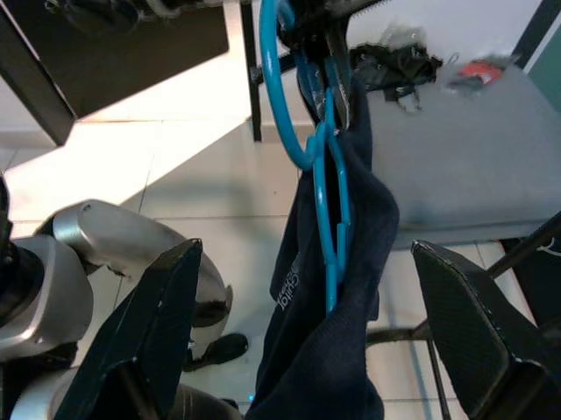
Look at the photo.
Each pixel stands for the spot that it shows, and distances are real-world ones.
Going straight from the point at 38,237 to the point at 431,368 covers 92.2 cm.
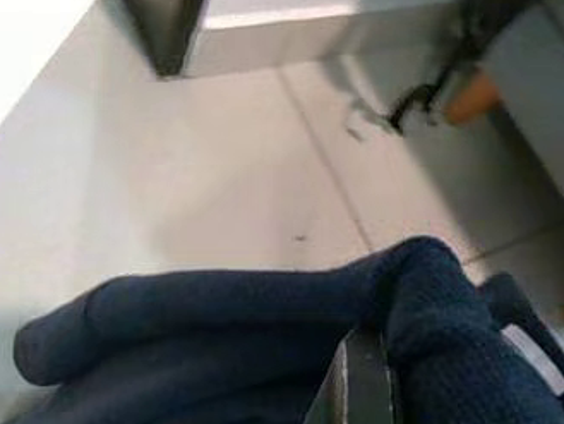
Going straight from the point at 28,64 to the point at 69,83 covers 4.7 cm.
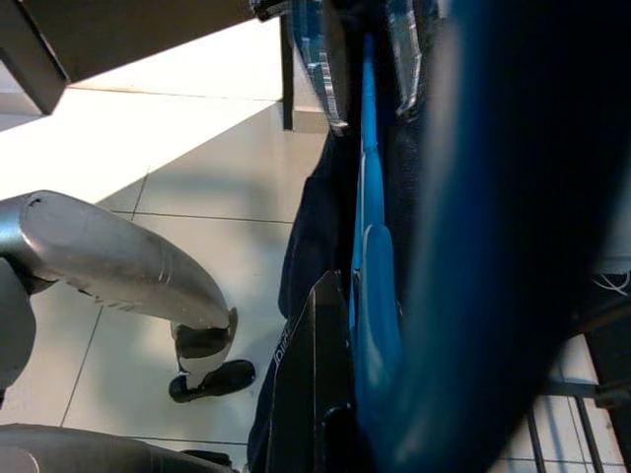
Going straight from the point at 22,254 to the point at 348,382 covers 38.1 cm.
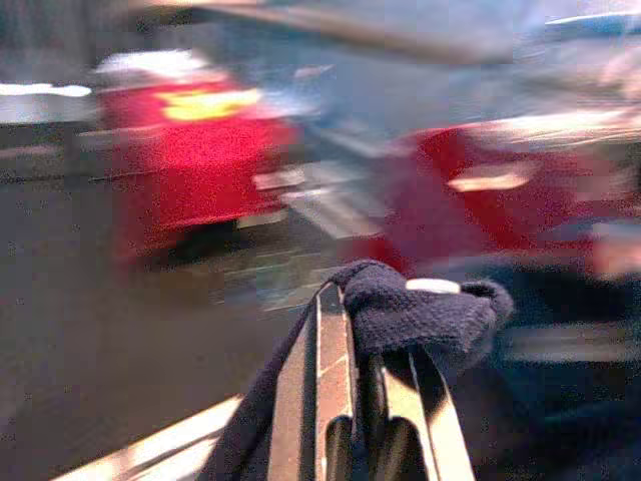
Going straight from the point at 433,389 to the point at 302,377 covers 2.2 cm.
